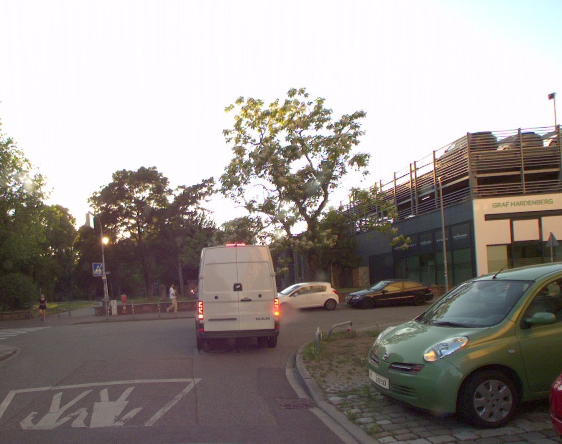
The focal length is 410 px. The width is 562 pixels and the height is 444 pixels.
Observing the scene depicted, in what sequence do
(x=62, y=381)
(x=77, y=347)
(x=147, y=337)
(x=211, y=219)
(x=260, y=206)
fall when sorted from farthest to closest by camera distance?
(x=211, y=219) > (x=260, y=206) > (x=147, y=337) > (x=77, y=347) > (x=62, y=381)

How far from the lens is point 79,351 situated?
975 centimetres

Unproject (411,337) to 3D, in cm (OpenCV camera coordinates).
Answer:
(146, 134, 504)

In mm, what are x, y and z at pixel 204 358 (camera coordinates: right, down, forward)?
(-1699, 2954, 8630)

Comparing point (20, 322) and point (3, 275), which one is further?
point (3, 275)

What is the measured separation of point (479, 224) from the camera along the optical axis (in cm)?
2803

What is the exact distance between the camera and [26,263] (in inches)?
1263

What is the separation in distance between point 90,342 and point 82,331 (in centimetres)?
472

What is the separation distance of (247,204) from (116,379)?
1779 centimetres

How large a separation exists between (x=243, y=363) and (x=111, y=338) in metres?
6.37

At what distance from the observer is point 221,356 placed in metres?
8.88

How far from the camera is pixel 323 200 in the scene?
27151mm

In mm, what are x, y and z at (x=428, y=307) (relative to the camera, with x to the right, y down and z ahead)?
(1943, 1193, 6100)

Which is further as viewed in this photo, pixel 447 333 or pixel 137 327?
pixel 137 327

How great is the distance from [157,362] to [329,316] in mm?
10688

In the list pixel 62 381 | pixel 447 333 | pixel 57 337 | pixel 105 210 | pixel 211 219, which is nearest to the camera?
pixel 447 333

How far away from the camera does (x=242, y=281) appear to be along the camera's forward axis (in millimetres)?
9438

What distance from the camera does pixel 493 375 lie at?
4.52 meters

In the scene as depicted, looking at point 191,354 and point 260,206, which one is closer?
point 191,354

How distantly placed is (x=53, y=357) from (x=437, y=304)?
850 centimetres

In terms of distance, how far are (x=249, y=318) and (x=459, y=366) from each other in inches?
217

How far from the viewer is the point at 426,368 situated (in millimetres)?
4544

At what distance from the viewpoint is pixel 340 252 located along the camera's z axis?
129 feet
